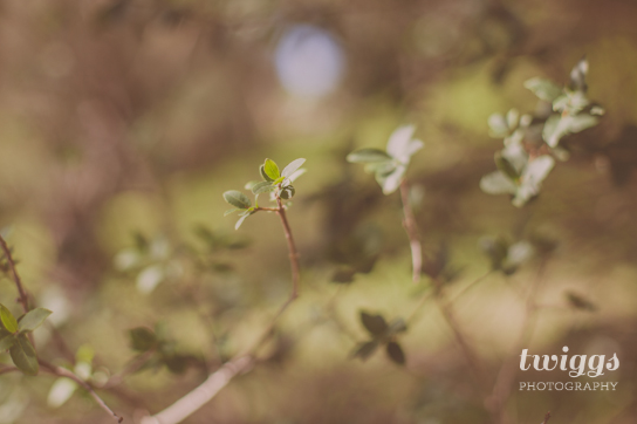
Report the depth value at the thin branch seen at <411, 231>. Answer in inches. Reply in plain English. In this image, the depth of the thin branch seen at <411, 231> is roughly 10.5 inches.
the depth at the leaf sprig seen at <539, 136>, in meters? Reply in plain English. Relative to the camera, the leaf sprig seen at <539, 136> sits at a depth of 0.251 meters.
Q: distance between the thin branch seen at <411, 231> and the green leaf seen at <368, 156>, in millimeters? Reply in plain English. The straight-line distance between the thin branch seen at <411, 231> and the green leaf seen at <368, 156> is 56 millimeters.
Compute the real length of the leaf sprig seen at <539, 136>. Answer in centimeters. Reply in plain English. The physical length of the leaf sprig seen at <539, 136> comes to roughly 7.1 centimeters.
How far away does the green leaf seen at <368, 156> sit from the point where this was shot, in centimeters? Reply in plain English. Looking through the camera, the green leaf seen at <368, 156> is about 23.3 centimeters away.
